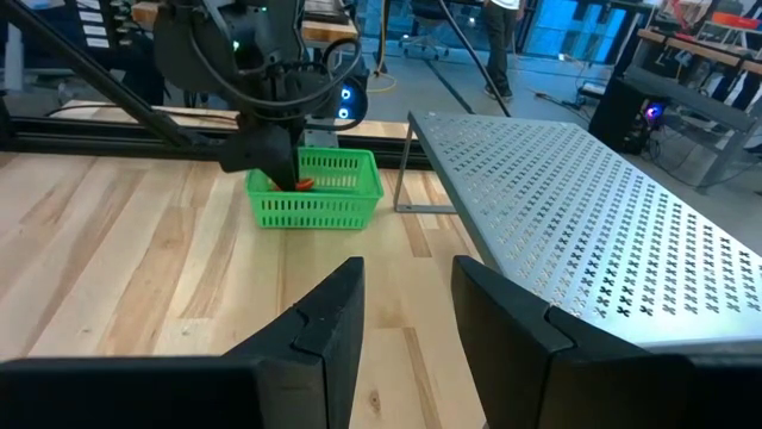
gripper lateral delta to the green tray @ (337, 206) - Left 2.3 inches
jaw tips to the green tray forward along the gripper's pointing direction - 12.6 inches
